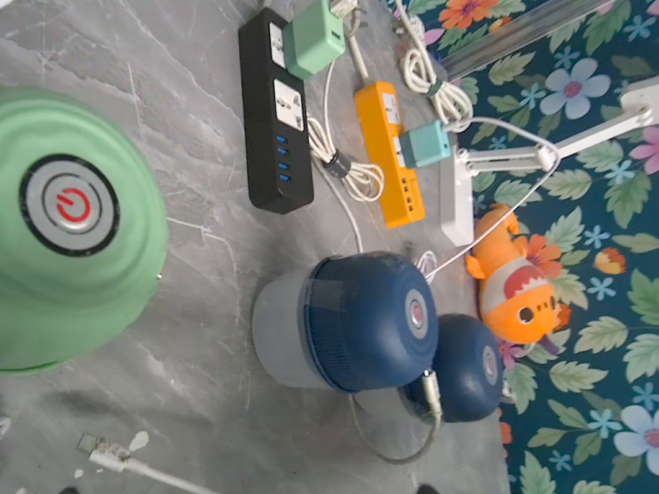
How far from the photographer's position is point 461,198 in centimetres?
68.7

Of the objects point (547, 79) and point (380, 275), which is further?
point (547, 79)

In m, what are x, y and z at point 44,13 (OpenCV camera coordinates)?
(-0.168, -0.129, 0.227)

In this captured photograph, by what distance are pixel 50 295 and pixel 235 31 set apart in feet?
1.065

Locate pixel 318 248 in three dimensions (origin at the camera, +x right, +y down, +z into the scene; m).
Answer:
(-0.014, 0.003, 0.401)

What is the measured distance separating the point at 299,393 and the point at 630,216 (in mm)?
627

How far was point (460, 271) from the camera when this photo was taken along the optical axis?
0.684 metres

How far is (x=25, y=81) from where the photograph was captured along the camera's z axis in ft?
0.685

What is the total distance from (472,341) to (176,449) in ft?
0.794

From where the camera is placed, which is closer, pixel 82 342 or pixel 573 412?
pixel 82 342

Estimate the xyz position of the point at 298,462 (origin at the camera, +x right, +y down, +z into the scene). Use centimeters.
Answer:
(-2.6, 15.9, 31.9)

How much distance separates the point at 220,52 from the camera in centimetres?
34.5

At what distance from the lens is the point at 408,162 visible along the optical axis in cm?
52.4

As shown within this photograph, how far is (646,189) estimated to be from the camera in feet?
2.351

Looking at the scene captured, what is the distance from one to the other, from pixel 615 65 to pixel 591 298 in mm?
344

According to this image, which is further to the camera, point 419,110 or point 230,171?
point 419,110

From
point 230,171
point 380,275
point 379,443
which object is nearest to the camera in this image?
point 380,275

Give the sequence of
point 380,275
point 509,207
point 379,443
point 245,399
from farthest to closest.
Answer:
point 509,207 > point 379,443 > point 245,399 > point 380,275

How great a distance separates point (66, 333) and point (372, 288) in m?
0.178

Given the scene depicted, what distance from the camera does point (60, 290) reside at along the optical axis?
106mm

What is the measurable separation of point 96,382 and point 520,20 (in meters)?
0.859

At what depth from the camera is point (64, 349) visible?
11.3 cm

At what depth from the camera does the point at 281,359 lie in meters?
0.294
